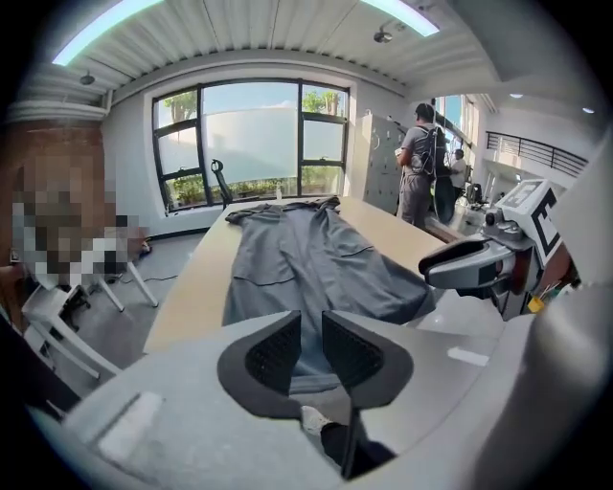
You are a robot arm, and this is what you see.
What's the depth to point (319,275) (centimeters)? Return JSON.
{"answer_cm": 34.1}

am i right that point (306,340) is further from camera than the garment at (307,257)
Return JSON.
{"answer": false}

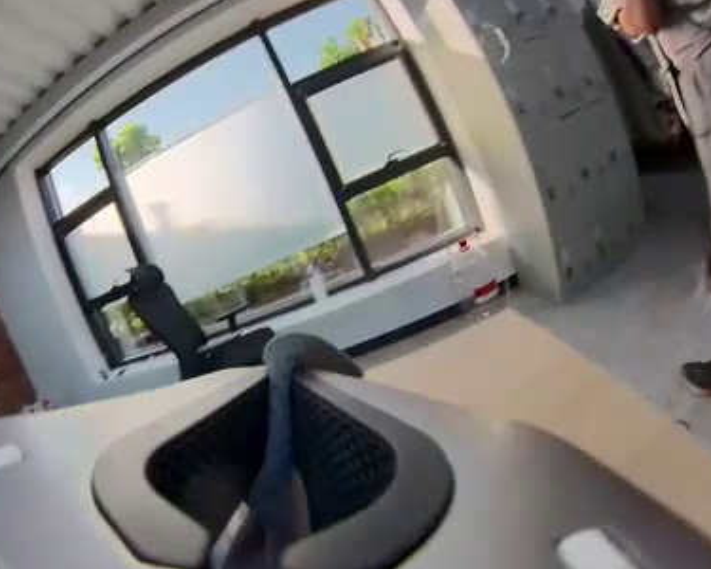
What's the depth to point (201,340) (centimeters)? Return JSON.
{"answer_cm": 160.0}

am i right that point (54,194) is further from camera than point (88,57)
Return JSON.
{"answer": true}

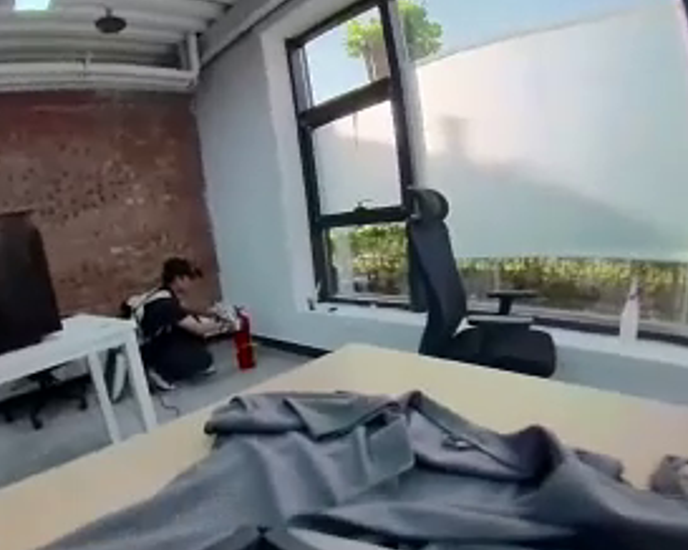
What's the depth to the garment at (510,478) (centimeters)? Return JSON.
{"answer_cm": 33.8}

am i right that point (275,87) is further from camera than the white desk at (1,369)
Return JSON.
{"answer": true}

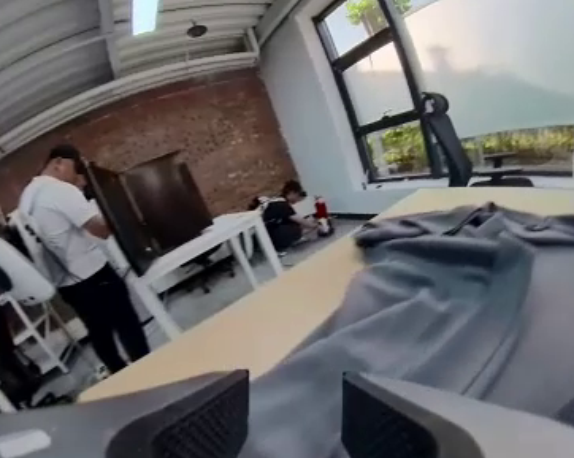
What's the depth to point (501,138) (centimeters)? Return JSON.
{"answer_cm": 150.9}

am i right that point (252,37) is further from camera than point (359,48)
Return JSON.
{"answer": true}

